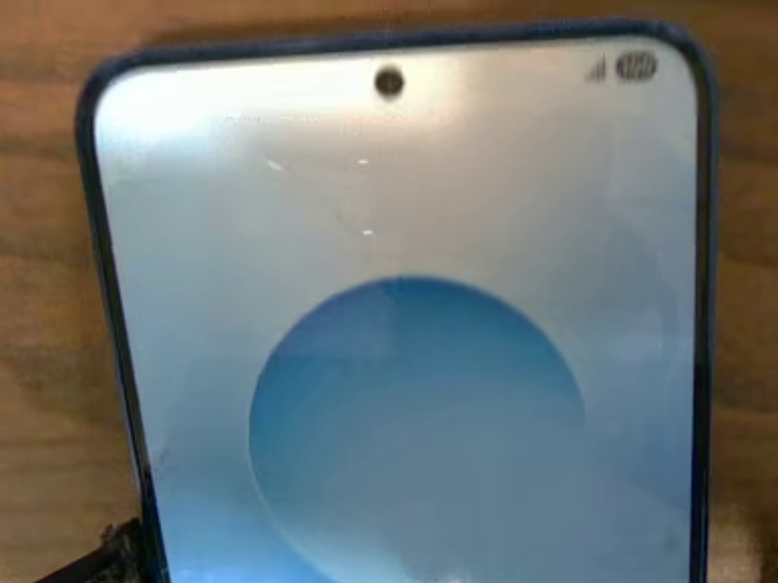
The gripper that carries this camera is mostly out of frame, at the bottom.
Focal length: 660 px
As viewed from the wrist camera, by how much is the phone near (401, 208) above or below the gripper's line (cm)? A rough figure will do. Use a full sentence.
Measured in the wrist cam image, the phone's vertical distance from the end effector's aim line is 5 centimetres up.

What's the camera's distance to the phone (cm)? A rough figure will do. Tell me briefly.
From the lens, the phone is about 8 centimetres away.

